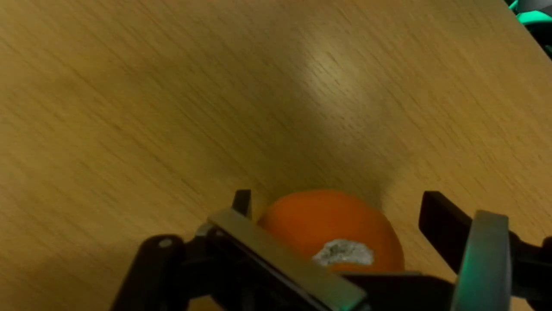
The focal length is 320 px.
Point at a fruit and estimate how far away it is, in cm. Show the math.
Position in the image: (327, 224)
Opposite edges: (274, 202), (404, 260)
Size in the image = sqrt((404 - 274)^2 + (260 - 202)^2) = 142 px
Actual size ≈ 6.2 cm
Depth = focal length * actual size / size in the image = 320 * 6.2 / 142 = 14.0 cm
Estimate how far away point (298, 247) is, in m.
0.125
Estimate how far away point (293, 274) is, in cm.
8.3
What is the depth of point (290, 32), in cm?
17.0
